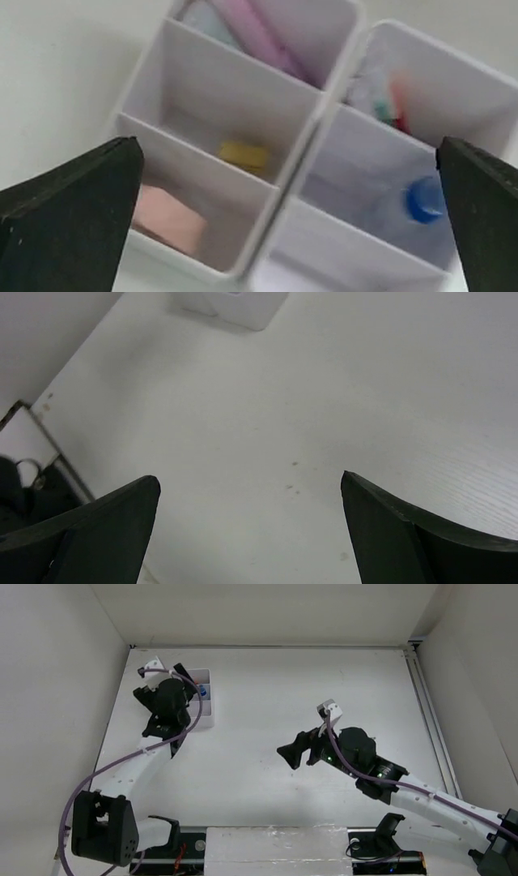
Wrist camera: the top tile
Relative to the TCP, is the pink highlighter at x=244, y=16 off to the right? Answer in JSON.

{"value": false}

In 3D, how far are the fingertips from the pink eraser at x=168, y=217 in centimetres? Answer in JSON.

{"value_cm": 15.0}

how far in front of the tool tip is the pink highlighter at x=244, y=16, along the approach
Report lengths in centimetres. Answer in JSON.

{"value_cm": 13.4}

